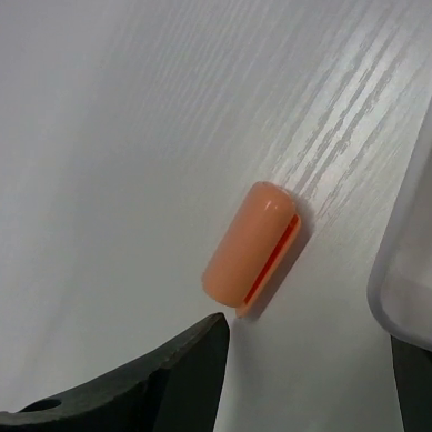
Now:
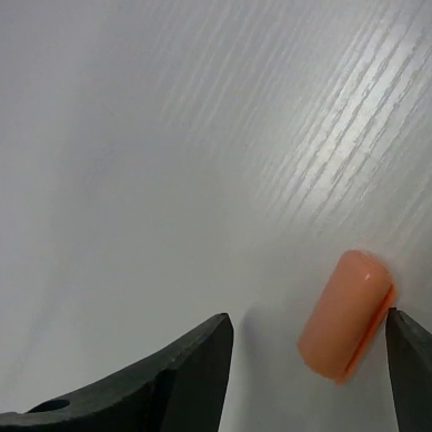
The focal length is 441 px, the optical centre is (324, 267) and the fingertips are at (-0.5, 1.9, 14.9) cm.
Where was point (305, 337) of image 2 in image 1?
[213, 270]
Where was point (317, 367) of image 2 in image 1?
[220, 297]
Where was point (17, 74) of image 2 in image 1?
out of view
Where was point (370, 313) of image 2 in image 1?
[274, 242]
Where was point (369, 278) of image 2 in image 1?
[270, 206]
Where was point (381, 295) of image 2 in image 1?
[284, 225]
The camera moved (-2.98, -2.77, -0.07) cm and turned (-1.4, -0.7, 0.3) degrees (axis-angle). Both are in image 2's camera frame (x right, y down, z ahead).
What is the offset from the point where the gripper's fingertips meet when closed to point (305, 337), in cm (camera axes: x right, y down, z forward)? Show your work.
In image 1: (213, 270)
Lens distortion: small
Without the rotation = (213, 270) rotated by (1.4, 0.7, -0.3) degrees = (219, 260)
Parallax in x = 219 − 305 = -86 px
Pixels from centre = 219 − 324 = -105 px
Depth = (focal length × move right − pixels from centre × move ahead) ÷ parallax = (441 × (-2.98) − (-105) × (-0.07)) ÷ (-86) = (-1314.18 − 7.35) ÷ (-86) = -1321.53 ÷ (-86) = 15.4 cm
Right of the camera = (x − centre x) × depth ÷ focal length = (305 − 324) × 15.4 ÷ 441 = -0.7 cm
Down from the camera = (y − centre y) × depth ÷ focal length = (337 − 267) × 15.4 ÷ 441 = 2.4 cm
From the fingertips = (right, down, depth) − fingertips = (-0.7, 2.4, 15.4) − (-0.5, 1.9, 14.9) = (-0.2, 0.5, 0.5) cm
Would the fingertips close on that exact spot? yes
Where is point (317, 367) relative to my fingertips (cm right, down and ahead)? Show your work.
In image 1: (220, 297)
Lens distortion: small
Without the rotation = (220, 297) rotated by (1.4, 0.7, -0.3) degrees = (226, 287)
Parallax in x = 226 − 317 = -91 px
Pixels from centre = 226 − 324 = -98 px
Depth = (focal length × move right − pixels from centre × move ahead) ÷ parallax = (441 × (-2.98) − (-98) × (-0.07)) ÷ (-91) = (-1314.18 − 6.86) ÷ (-91) = -1321.04 ÷ (-91) = 14.5 cm
Right of the camera = (x − centre x) × depth ÷ focal length = (317 − 324) × 14.5 ÷ 441 = -0.2 cm
Down from the camera = (y − centre y) × depth ÷ focal length = (367 − 267) × 14.5 ÷ 441 = 3.3 cm
From the fingertips = (right, down, depth) − fingertips = (-0.2, 3.3, 14.5) − (-0.5, 1.9, 14.9) = (0.3, 1.4, -0.4) cm
Would the fingertips close on that exact spot? yes
